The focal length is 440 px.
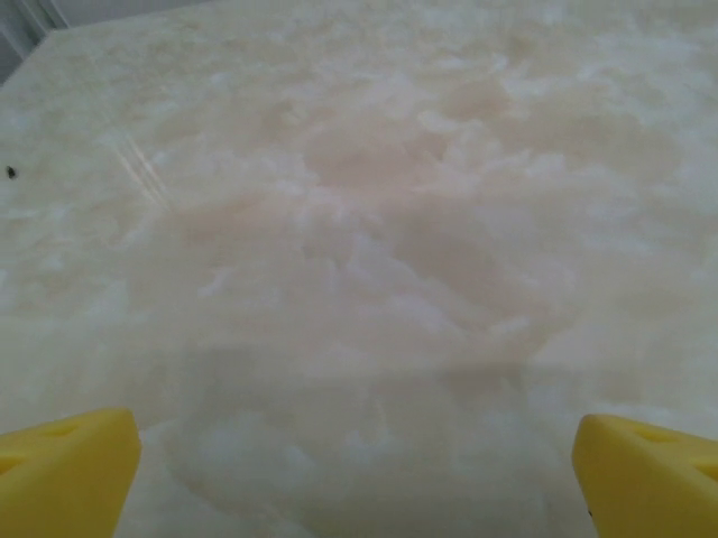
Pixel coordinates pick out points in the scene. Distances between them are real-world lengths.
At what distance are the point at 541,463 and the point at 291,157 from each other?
182 mm

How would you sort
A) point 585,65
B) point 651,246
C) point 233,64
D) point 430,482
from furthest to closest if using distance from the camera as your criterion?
point 233,64 > point 585,65 > point 651,246 > point 430,482

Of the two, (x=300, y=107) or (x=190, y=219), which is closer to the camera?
(x=190, y=219)

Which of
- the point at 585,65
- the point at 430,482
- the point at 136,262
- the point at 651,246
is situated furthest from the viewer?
the point at 585,65

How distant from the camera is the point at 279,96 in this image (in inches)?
10.83

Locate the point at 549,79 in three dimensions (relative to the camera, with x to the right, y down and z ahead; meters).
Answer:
(0.109, -0.107, 0.241)

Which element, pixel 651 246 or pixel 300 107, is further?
pixel 300 107

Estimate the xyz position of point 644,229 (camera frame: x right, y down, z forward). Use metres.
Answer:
(0.114, -0.017, 0.171)

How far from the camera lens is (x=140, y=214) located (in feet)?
0.748

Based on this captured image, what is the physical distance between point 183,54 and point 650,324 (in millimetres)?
352

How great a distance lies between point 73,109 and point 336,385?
0.296 metres

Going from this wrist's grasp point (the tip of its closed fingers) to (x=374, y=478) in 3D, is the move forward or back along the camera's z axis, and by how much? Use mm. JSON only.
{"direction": "forward", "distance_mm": 40}

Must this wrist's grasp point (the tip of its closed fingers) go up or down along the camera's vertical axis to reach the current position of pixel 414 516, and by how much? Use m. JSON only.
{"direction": "down", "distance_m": 0.036}

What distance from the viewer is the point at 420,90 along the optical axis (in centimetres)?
25.4

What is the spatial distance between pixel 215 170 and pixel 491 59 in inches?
6.87

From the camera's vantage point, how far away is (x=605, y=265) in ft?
0.538

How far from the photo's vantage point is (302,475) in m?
0.137

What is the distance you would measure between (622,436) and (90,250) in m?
0.230

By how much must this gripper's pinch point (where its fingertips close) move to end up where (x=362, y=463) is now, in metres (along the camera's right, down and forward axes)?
(0.003, 0.025, 0.043)

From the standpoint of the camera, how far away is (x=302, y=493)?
0.134 meters

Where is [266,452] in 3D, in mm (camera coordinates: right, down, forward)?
(-28, 59, 144)

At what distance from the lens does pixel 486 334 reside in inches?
6.12

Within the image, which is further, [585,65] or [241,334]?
[585,65]

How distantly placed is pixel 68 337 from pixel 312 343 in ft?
0.355

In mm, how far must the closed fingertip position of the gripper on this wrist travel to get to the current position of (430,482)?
51

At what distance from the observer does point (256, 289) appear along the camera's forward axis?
18.5cm

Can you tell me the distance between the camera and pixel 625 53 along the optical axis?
0.244m
